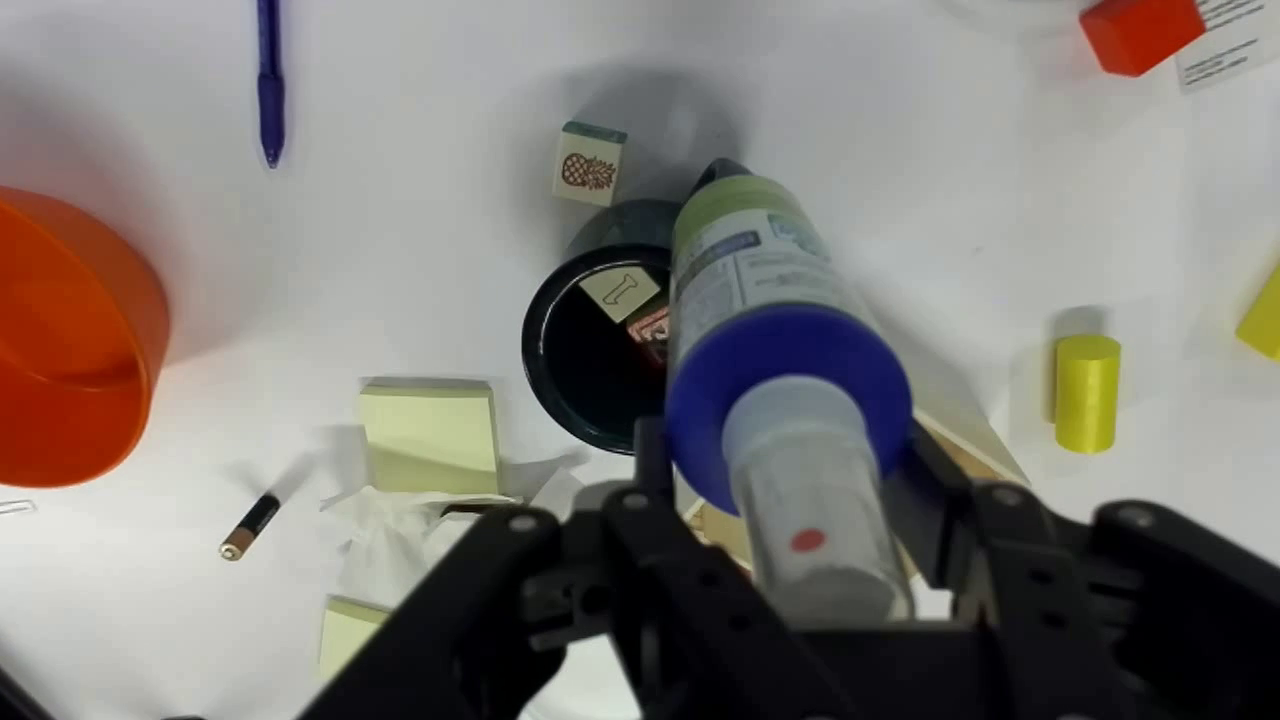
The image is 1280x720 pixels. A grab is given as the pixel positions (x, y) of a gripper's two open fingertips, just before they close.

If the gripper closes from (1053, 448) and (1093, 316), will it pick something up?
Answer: Yes

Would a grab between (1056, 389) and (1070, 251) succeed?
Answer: No

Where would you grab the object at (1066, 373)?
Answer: [[1033, 392], [1124, 378]]

